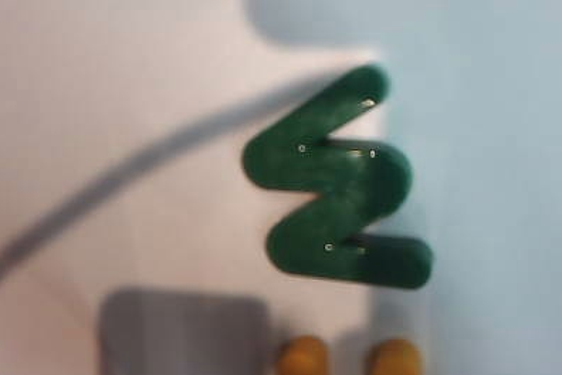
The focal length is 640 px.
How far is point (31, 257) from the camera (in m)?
0.11
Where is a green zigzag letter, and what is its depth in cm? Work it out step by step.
Position in the image: (358, 179)
Opposite edges: (309, 101), (357, 279)
Apparent size = √((357 − 309)² + (279 − 101)²) = 184 px
Physical size ≈ 2.7 cm
Depth = focal length × physical size / apparent size = 640 × 2.7 / 184 = 9.4 cm
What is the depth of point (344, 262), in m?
0.09
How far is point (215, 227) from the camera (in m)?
0.10
